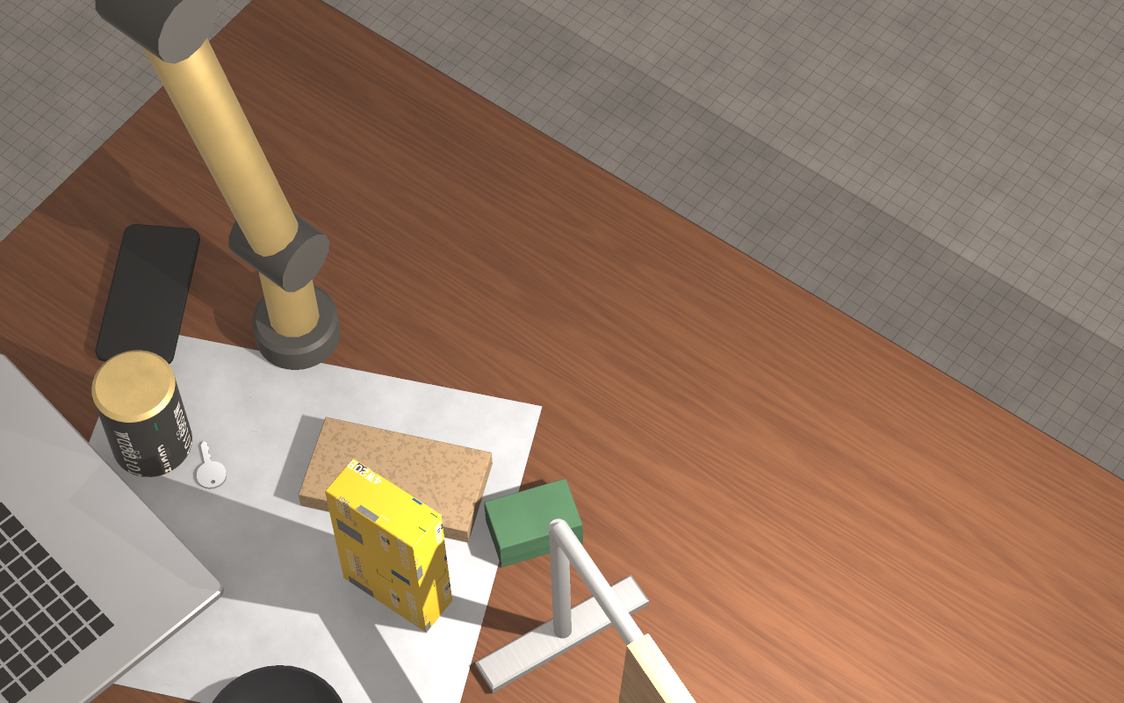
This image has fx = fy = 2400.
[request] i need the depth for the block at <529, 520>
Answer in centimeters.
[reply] Close to 212cm.
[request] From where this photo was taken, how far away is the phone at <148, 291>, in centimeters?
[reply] It's 229cm away.
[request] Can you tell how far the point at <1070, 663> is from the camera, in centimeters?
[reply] I'd say 208cm.
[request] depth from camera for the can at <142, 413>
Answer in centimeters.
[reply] 210cm.
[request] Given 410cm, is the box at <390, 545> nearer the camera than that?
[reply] yes
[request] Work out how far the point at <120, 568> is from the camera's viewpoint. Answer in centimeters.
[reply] About 213cm from the camera.
